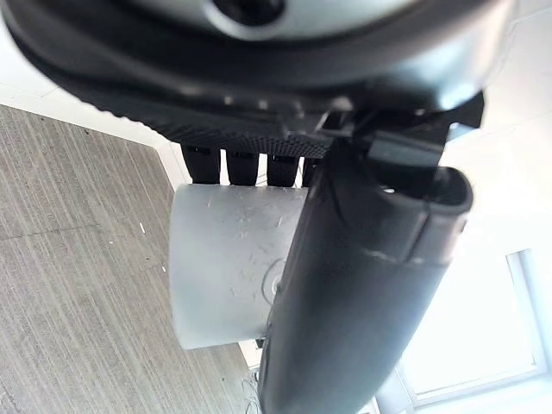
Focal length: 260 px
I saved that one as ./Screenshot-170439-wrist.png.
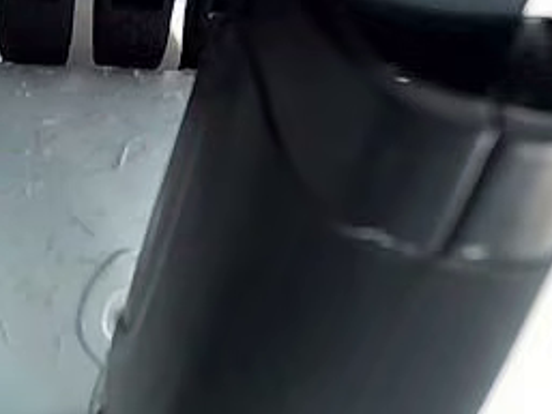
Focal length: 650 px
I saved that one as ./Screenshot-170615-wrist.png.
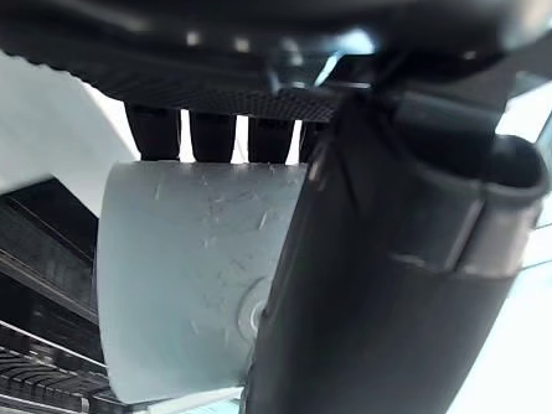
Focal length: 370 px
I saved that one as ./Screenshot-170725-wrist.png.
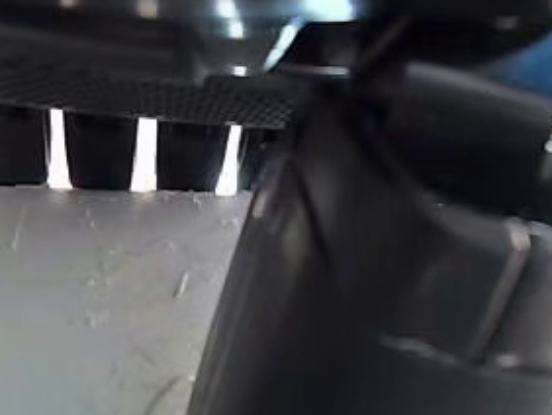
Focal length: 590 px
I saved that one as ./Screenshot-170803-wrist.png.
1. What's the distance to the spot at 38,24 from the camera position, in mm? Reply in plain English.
Seen from the camera, the spot at 38,24 lies at a depth of 54 mm.
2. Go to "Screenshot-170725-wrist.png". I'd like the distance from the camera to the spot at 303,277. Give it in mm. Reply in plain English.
The spot at 303,277 appears at a camera distance of 62 mm.
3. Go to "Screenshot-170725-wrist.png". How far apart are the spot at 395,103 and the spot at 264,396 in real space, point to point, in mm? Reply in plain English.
Between the spot at 395,103 and the spot at 264,396, the distance is 57 mm.
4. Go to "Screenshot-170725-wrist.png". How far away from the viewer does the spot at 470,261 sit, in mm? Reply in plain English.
The estimated depth of the spot at 470,261 from the camera is 51 mm.
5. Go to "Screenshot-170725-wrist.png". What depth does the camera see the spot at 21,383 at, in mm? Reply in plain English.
From the lens, the spot at 21,383 is about 440 mm away.
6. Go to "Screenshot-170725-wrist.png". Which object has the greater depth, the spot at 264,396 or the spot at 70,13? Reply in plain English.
Out of the spot at 264,396 and the spot at 70,13, the one further from the camera is the spot at 264,396.
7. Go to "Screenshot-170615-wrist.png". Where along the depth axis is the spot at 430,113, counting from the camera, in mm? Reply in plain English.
The spot at 430,113 has a depth from the camera of 50 mm.
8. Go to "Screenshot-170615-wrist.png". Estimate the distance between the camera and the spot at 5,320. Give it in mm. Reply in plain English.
From the look of it, the spot at 5,320 is 93 mm from the camera.
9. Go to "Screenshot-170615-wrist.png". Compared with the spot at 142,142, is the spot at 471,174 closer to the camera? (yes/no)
Yes.
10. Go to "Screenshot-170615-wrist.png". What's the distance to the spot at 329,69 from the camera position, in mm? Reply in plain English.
Relative to the camera, the spot at 329,69 sits at a depth of 52 mm.
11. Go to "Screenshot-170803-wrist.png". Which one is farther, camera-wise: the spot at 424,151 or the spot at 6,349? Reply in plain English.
Given the spot at 424,151 and the spot at 6,349, the farther one from the lens is the spot at 6,349.
